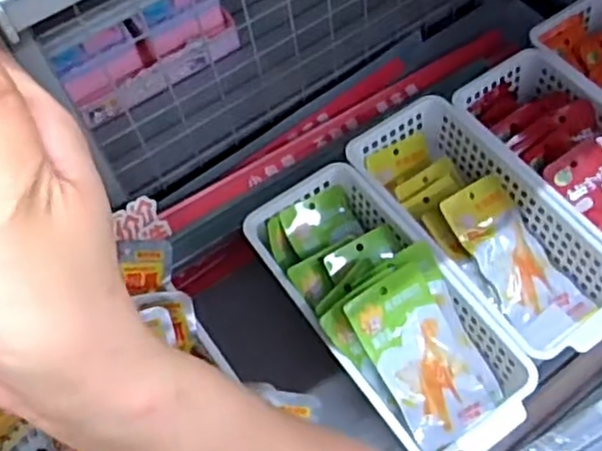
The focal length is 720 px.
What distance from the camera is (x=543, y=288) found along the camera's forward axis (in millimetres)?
704

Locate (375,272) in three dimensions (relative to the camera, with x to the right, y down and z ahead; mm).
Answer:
(68, 42, 642)

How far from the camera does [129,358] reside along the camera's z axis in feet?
0.709

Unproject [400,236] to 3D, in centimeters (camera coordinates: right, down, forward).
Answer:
(9.8, 1.1, 69.6)

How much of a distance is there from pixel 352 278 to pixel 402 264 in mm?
49

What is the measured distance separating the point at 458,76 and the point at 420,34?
0.081 m

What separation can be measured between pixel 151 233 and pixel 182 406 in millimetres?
555

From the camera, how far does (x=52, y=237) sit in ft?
0.635

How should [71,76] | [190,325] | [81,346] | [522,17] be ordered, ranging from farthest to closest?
[522,17] > [71,76] > [190,325] > [81,346]

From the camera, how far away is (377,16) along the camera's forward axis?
2.791 feet

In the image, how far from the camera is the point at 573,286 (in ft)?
2.322

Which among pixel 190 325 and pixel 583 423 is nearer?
pixel 190 325

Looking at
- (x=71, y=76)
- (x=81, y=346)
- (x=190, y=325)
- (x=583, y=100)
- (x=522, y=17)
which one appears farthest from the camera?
(x=522, y=17)

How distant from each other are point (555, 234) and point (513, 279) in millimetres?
62

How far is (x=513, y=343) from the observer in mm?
621

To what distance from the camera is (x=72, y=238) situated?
0.198 meters

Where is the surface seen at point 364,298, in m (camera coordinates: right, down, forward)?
(0.056, 0.063, 0.624)

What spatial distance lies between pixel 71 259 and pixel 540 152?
2.035 feet

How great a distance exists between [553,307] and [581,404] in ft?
0.939

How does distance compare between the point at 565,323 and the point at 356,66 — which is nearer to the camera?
the point at 565,323

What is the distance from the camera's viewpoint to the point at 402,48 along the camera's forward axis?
0.894 m

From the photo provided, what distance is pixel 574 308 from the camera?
0.702 m
